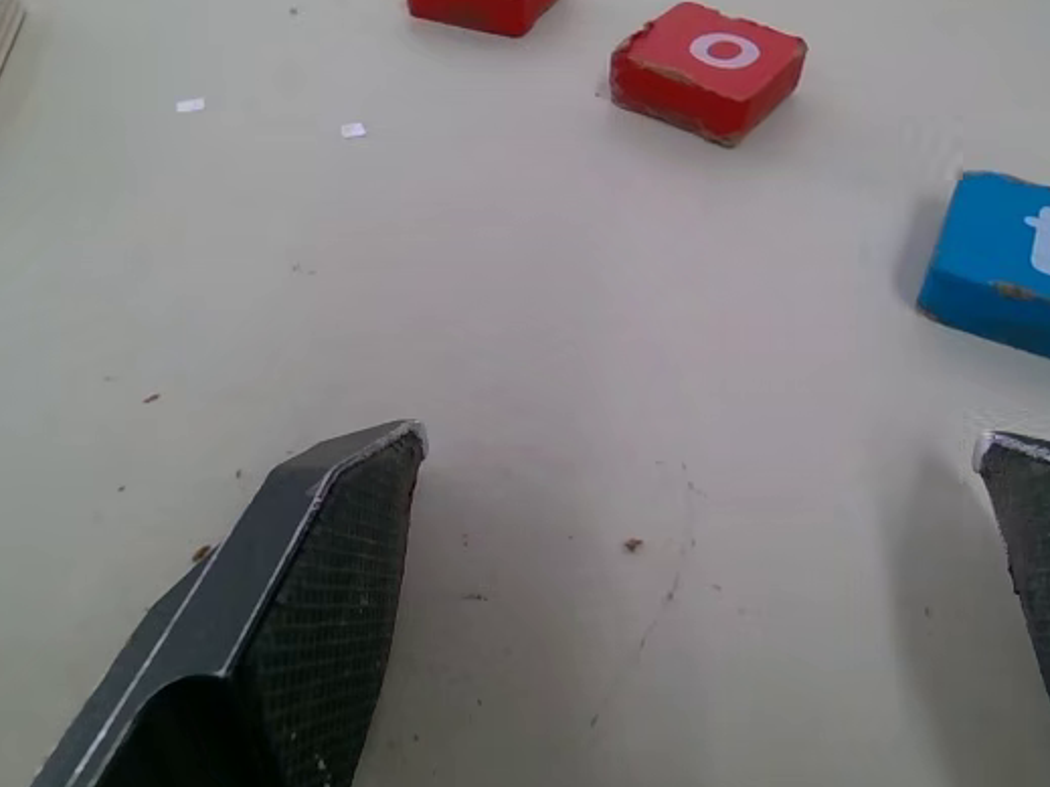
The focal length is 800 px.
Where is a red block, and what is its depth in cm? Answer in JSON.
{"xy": [703, 71], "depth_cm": 15.7}
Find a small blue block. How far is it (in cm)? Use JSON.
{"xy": [1040, 270], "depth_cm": 12.2}
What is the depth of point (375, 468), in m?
0.083
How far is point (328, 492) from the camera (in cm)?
7.3
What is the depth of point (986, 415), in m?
0.120
